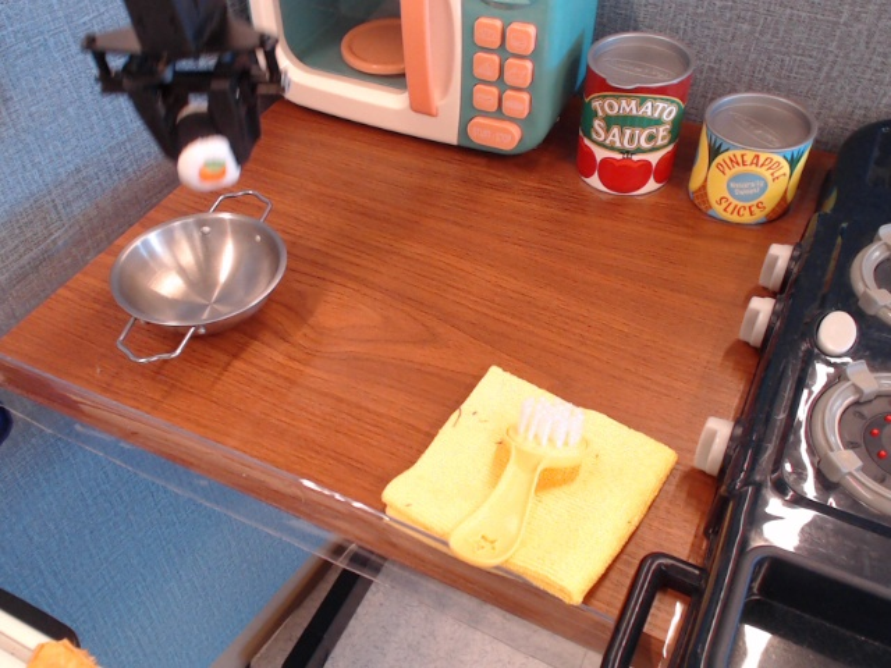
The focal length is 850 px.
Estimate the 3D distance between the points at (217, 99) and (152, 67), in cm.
4.3
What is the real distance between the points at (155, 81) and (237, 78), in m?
0.047
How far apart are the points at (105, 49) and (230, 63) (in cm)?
6.2
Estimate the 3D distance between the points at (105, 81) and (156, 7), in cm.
6.5
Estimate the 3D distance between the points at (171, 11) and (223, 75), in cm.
3.7
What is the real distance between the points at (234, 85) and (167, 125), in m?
0.053
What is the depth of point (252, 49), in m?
0.399
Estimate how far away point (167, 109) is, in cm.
43.7
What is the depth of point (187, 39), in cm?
39.6
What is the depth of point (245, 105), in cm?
42.0
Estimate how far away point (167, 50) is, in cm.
40.3
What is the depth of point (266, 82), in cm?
41.5
